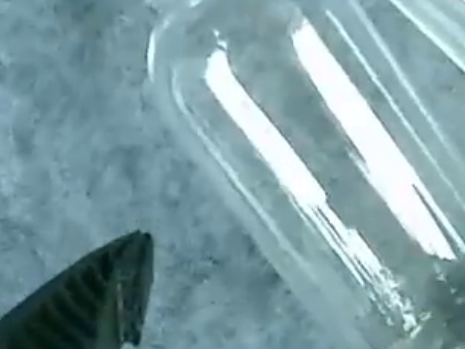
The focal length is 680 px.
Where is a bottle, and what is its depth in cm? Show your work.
Position in the image: (281, 91)
Edge pixels: (248, 229), (418, 104)
Size in the image = √((418 - 248)² + (229 - 104)²) = 211 px
Real size ≈ 4.6 cm
Depth = focal length · real size / size in the image = 680 · 4.6 / 211 = 14.8 cm
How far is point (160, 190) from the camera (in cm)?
14.9
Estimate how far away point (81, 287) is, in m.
0.109
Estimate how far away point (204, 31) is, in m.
0.144
